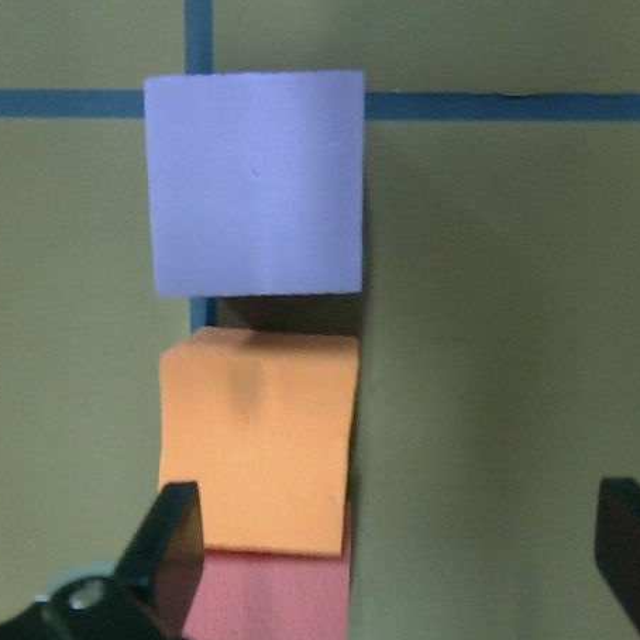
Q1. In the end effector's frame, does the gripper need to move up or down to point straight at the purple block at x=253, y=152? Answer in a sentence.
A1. You'd move up.

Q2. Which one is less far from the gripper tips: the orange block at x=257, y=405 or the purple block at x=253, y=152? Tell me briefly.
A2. The nearer one: the orange block.

